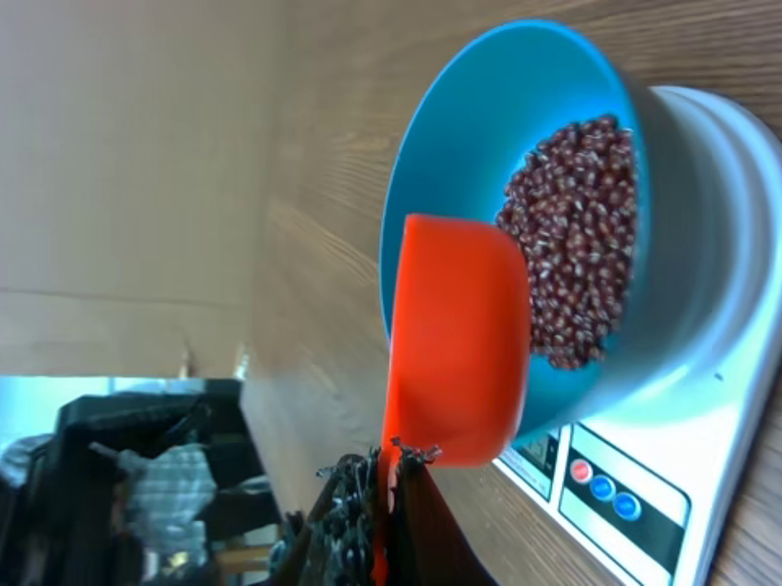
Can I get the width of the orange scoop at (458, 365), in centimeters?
3.1 cm.
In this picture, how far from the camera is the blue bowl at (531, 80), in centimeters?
22.9 cm.
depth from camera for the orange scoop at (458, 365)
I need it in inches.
4.4 in.
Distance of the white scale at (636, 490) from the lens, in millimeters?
233 mm.
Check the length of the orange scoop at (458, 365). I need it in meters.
0.056 m.
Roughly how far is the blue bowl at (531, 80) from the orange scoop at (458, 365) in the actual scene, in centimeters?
16.5 cm.
